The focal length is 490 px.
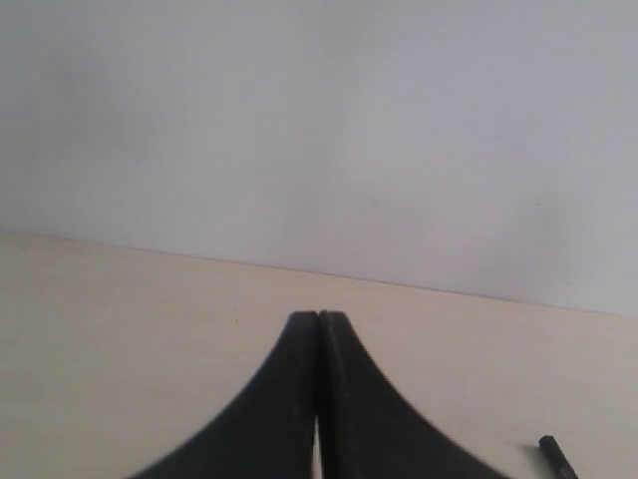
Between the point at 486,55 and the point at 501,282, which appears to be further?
the point at 501,282

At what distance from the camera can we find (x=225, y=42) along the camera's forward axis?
1.974 feet

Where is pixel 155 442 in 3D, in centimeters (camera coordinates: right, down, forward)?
(-13.5, 18.8, 41.4)

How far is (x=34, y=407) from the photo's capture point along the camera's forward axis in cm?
42.5

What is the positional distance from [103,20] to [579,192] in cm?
66.3

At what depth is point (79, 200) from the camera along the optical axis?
2.239ft

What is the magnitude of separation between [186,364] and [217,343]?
4.7cm

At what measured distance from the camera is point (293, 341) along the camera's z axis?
9.8 centimetres

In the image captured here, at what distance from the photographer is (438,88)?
63.0cm

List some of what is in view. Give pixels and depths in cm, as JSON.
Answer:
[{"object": "marker", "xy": [558, 458], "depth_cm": 46.3}]

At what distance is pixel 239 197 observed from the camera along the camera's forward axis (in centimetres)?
68.6

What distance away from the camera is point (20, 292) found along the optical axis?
572 millimetres

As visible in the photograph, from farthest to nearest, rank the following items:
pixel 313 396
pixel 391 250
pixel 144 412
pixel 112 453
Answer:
pixel 391 250 → pixel 144 412 → pixel 112 453 → pixel 313 396

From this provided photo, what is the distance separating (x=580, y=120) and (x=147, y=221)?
60.5 cm

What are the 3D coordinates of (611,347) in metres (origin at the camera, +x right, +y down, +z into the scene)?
(0.407, 0.180, 0.686)

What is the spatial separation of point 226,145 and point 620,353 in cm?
60.2

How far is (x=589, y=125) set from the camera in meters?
0.657

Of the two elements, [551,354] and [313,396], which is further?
[551,354]
